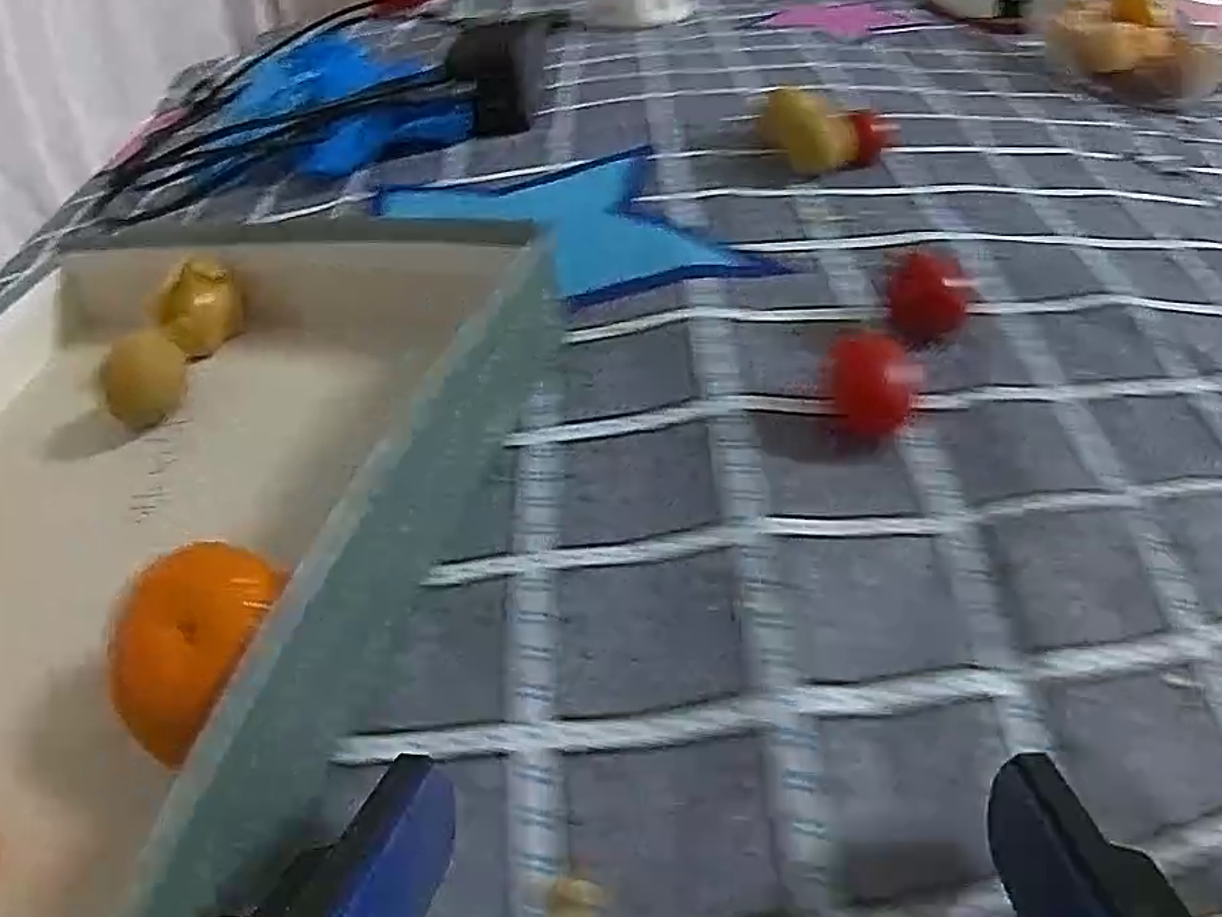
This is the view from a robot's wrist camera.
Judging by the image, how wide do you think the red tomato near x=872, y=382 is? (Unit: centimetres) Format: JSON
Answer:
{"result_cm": 2.1}
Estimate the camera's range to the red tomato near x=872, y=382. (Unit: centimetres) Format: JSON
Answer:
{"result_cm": 17.5}
